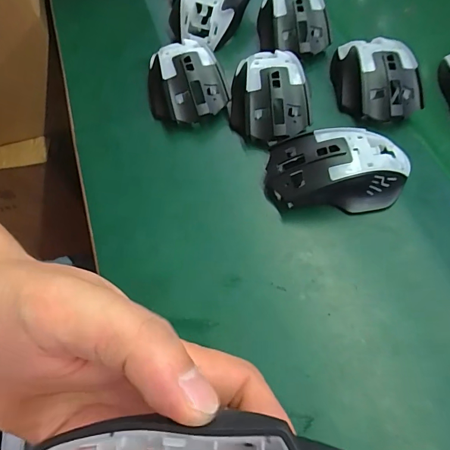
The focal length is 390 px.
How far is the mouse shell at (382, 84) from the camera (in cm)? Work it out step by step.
Edges: (330, 79), (420, 79)
Actual span ≈ 8.5 cm
Span in the image = 420 − 330 = 90 px
Distance from the camera = focal length × actual span / span in the image = 390 × 8.5 / 90 = 36.8 cm
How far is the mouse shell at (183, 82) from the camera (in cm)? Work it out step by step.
Edges: (188, 39), (188, 124)
Actual span ≈ 8.3 cm
Span in the image = 124 − 39 = 85 px
Distance from the camera = focal length × actual span / span in the image = 390 × 8.3 / 85 = 38.1 cm
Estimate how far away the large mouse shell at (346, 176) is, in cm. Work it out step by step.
Edges: (266, 167), (410, 174)
Actual span ≈ 11.7 cm
Span in the image = √((410 − 266)² + (174 − 167)²) = 144 px
Distance from the camera = focal length × actual span / span in the image = 390 × 11.7 / 144 = 31.7 cm
